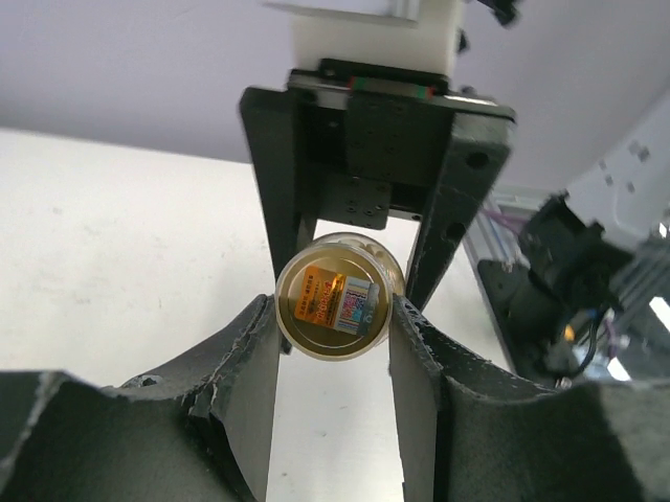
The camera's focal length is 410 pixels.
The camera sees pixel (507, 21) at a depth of 201 millimeters.
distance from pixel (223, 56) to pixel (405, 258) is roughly 367 millimeters
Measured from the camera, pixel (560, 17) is 528 millimeters away.
